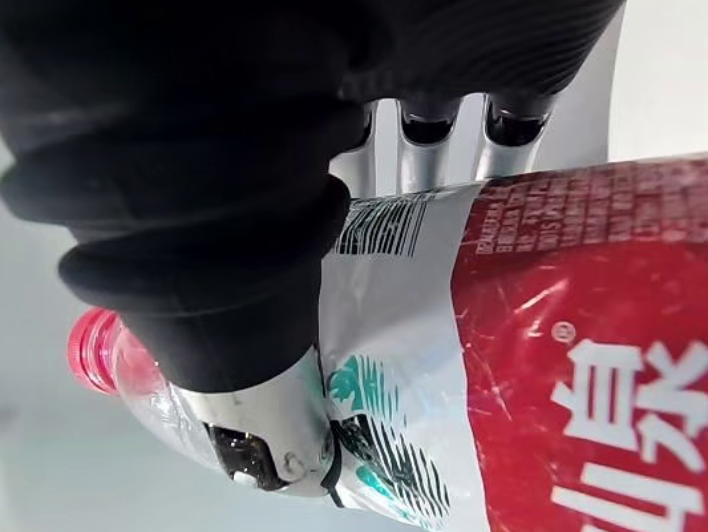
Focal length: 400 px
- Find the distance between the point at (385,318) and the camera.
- 7.7 cm
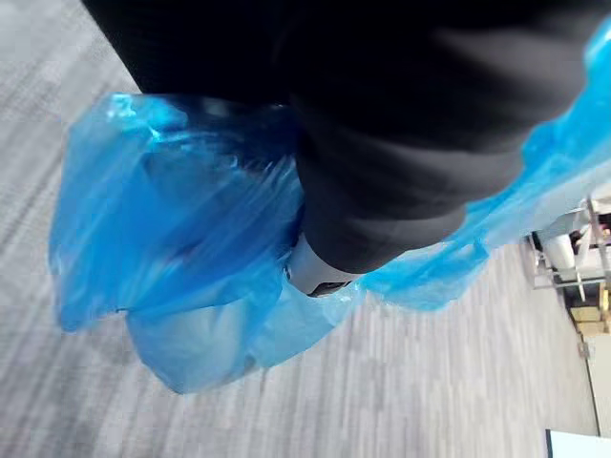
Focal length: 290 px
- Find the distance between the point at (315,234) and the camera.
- 9.1 cm
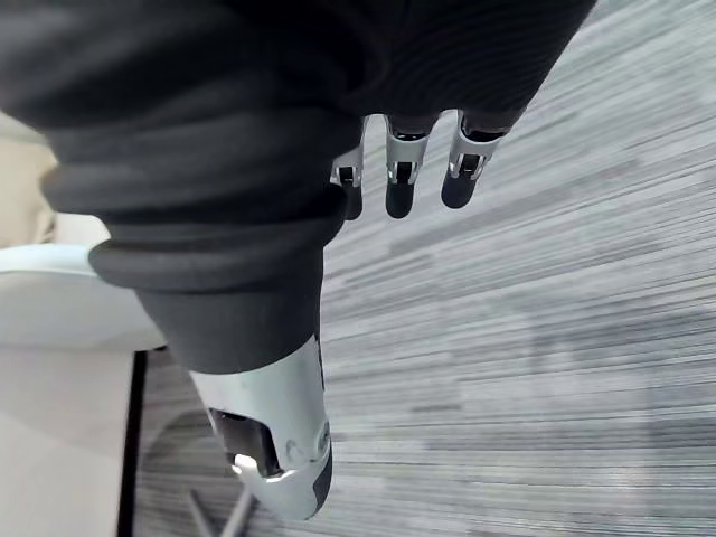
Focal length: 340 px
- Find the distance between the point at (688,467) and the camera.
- 40.4 cm
